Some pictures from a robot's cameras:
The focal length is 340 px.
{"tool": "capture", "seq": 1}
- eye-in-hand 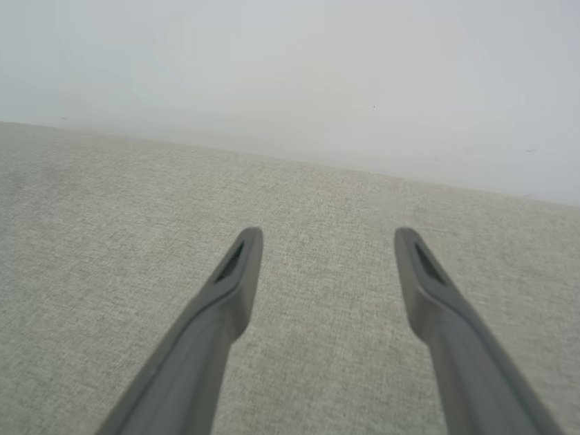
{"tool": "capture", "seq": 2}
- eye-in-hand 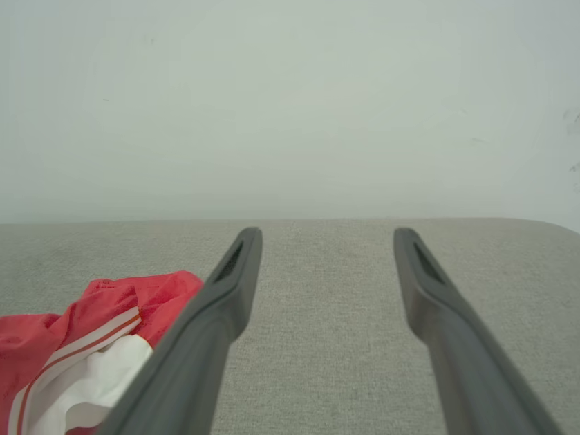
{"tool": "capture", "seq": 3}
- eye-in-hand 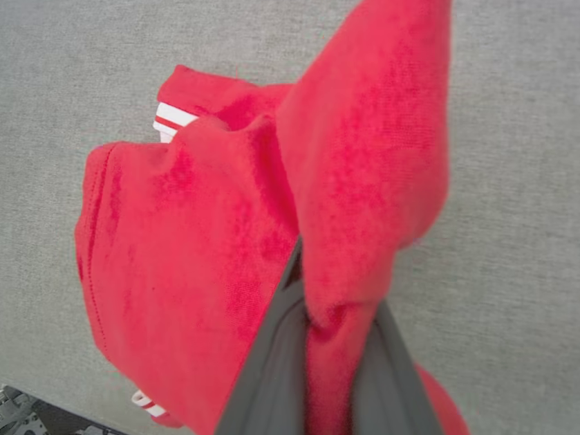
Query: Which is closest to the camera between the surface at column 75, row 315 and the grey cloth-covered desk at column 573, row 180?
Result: The grey cloth-covered desk at column 573, row 180.
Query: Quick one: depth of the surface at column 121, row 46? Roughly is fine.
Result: 246 mm.
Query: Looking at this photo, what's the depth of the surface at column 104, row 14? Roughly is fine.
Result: 259 mm.
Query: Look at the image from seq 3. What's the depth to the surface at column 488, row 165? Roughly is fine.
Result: 164 mm.
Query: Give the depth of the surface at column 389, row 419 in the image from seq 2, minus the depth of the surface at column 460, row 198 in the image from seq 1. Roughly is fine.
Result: -46 mm.
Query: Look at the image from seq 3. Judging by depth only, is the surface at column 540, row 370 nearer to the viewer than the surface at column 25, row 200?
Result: Yes.
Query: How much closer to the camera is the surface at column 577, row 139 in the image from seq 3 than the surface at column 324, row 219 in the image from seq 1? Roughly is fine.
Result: 87 mm.
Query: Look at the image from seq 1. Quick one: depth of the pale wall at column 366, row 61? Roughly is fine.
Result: 399 mm.
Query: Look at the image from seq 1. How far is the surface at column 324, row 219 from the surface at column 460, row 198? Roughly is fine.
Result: 124 mm.
